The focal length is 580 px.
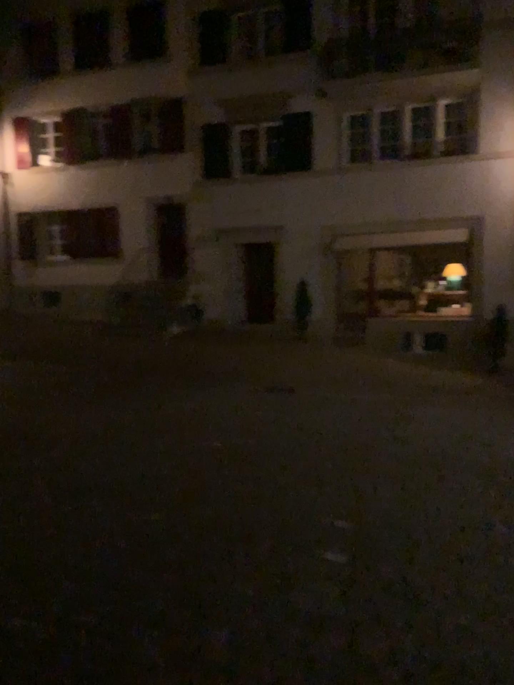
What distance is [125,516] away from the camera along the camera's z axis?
3717mm

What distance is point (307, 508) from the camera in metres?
4.03

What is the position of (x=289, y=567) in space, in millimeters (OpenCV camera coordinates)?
(183, 1280, 3182)

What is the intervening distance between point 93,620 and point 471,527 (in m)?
2.51

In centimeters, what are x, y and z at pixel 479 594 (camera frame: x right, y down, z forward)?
(117, 135, 302)

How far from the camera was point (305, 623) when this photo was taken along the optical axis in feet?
8.74

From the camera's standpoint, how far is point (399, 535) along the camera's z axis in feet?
12.0

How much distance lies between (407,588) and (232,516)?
4.09 ft

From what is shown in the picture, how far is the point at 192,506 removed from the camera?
3.97m

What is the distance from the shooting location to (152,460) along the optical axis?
4.81 metres

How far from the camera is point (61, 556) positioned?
10.4 feet

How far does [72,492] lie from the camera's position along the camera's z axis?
4.03 metres

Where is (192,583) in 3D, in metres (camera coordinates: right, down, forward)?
(-0.32, 1.27, 2.96)

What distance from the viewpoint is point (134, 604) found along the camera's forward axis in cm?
274
